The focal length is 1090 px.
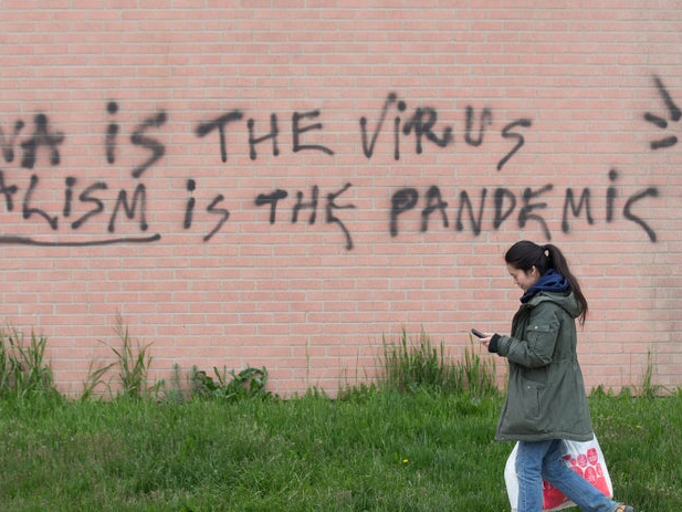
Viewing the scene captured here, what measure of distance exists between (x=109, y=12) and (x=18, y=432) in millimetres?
3260

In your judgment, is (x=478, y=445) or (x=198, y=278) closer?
(x=478, y=445)

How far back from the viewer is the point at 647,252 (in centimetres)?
844

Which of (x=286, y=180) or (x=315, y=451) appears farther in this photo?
(x=286, y=180)

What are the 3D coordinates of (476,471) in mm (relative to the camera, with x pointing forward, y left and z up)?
(6434, -802, -1273)

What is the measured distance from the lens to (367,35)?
27.2 ft

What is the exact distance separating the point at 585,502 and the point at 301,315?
3156mm

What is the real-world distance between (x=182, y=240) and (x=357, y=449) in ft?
7.57

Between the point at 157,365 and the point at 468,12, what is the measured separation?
357 cm

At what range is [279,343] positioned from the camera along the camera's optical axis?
8.16 m

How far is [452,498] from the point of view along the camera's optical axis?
6107 mm

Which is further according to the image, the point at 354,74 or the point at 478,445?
the point at 354,74

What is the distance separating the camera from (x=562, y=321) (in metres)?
5.51

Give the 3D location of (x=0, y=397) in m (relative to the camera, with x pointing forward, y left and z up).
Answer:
(7.82, 2.48, -1.03)

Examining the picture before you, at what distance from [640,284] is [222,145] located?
3.36m

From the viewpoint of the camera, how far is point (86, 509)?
584 centimetres

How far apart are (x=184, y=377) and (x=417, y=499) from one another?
262 centimetres

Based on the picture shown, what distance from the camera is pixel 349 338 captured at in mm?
8211

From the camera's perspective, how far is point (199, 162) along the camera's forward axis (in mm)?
8165

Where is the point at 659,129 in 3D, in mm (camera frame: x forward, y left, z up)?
(8471, -2448, 969)

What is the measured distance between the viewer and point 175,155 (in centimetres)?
815
